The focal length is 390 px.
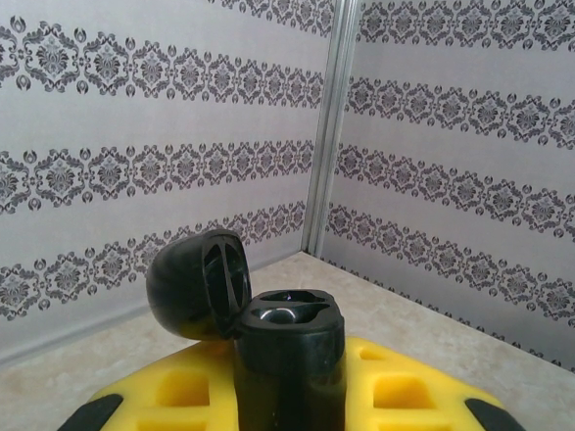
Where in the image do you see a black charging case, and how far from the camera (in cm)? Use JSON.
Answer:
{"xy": [287, 359], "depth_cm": 6.1}

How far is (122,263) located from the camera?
55.4 centimetres

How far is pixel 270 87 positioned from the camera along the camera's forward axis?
67.6 centimetres

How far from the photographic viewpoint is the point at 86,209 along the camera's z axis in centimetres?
49.2

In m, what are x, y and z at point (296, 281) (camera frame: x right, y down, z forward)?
(0.016, 0.122, 0.714)

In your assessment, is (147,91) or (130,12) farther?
(147,91)

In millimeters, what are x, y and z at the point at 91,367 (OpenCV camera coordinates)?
(-230, 179, 451)

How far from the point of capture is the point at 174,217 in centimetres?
60.3

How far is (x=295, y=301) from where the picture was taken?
0.301 ft

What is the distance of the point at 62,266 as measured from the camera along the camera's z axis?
48.8 cm

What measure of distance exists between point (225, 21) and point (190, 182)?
0.246 meters

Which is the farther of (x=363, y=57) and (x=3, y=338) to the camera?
(x=363, y=57)

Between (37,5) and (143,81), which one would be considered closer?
(37,5)

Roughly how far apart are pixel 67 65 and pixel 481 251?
2.213 ft

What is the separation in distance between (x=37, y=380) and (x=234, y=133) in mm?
431

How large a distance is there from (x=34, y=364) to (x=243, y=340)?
1.633 ft

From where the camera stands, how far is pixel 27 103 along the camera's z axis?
41.1 cm

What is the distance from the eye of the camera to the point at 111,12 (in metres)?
0.446
